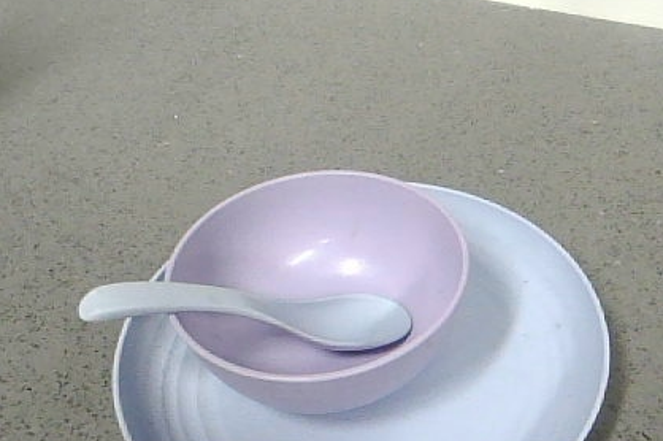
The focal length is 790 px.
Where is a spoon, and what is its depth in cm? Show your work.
Location: (356, 321)
Endpoints: (80, 305), (411, 325)
Span in pixels = √((411 - 80)² + (325 - 305)²) = 332 px
Actual span ≈ 14.8 cm
Distance from the camera = focal length · actual span / span in pixels = 790 · 14.8 / 332 = 35.2 cm
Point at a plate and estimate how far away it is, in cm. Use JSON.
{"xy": [503, 408], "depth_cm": 35.7}
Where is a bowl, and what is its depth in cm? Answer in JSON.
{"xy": [316, 233], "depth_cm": 40.1}
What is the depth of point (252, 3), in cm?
66.0
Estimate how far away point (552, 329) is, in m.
0.382
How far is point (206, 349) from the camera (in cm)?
31.2
